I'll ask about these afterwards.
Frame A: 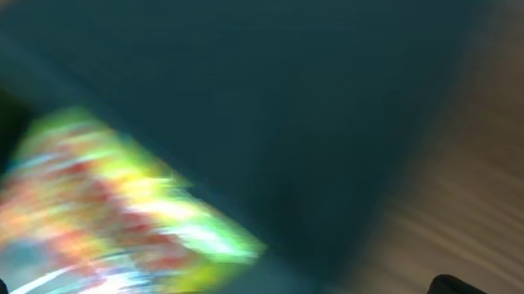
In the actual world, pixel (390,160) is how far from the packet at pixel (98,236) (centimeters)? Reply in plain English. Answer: distance from pixel (390,160) to the packet at pixel (98,236) is roughly 16.8 cm
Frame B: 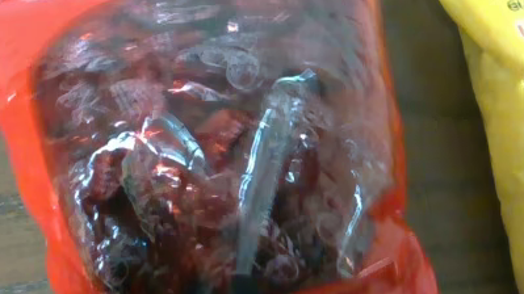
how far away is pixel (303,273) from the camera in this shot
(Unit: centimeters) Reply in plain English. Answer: Relative to the camera, pixel (303,273) sits at a depth of 9.6 cm.
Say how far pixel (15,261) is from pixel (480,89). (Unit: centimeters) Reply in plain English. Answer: Pixel (15,261) and pixel (480,89) sit about 14.2 cm from each other.
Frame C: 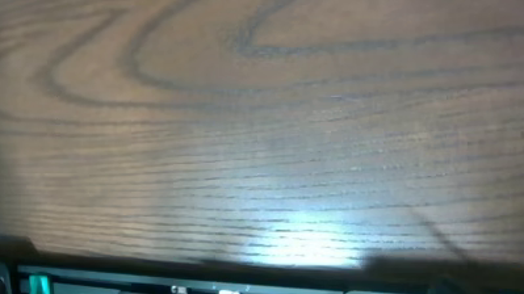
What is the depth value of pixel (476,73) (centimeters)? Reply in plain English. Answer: Pixel (476,73) has a depth from the camera of 24.5 cm.
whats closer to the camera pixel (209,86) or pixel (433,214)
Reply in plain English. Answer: Of pixel (433,214) and pixel (209,86), the one nearer the lens is pixel (433,214).
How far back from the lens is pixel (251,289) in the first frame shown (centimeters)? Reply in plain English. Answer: From the lens, pixel (251,289) in the first frame shown is about 23.7 cm away.
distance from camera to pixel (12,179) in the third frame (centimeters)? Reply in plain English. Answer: The range from the camera to pixel (12,179) in the third frame is 38.9 cm.
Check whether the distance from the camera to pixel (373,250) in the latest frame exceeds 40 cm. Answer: no
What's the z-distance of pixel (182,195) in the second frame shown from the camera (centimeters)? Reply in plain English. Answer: The distance from the camera to pixel (182,195) in the second frame shown is 9.4 cm.
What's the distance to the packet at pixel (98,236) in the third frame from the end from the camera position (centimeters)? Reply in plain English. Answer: Measured from the camera, the packet at pixel (98,236) in the third frame from the end is 23.4 cm away.
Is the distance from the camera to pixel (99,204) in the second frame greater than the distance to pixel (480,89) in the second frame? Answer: no
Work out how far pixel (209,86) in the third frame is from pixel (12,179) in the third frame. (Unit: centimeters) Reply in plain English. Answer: The distance of pixel (209,86) in the third frame from pixel (12,179) in the third frame is about 23.5 cm.
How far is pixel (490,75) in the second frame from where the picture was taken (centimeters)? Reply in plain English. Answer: Along the camera's viewing axis, pixel (490,75) in the second frame is 12.5 cm out.
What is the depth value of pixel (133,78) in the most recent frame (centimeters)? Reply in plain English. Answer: Relative to the camera, pixel (133,78) in the most recent frame sits at a depth of 32.7 cm.
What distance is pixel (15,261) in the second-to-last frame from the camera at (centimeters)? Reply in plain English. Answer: Pixel (15,261) in the second-to-last frame lies at roughly 11.3 cm from the camera.
